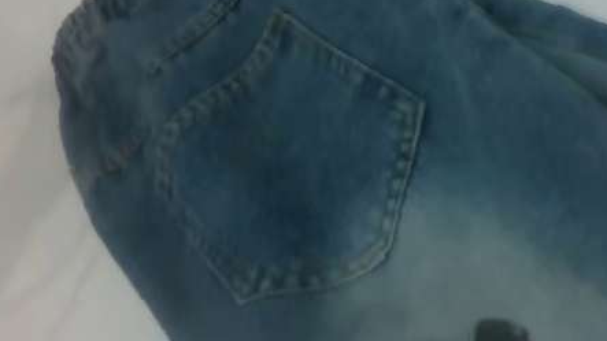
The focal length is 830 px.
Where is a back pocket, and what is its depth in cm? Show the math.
Position in the image: (284, 163)
Edges: (206, 259), (387, 78)
Apparent size = √((387 − 206)² + (259 − 78)²) = 256 px
Real size ≈ 10.3 cm
Depth = focal length × real size ÷ apparent size = 830 × 10.3 ÷ 256 = 33.4 cm
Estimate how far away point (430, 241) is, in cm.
30.2
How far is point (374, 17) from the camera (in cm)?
34.2
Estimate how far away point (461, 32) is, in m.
0.317
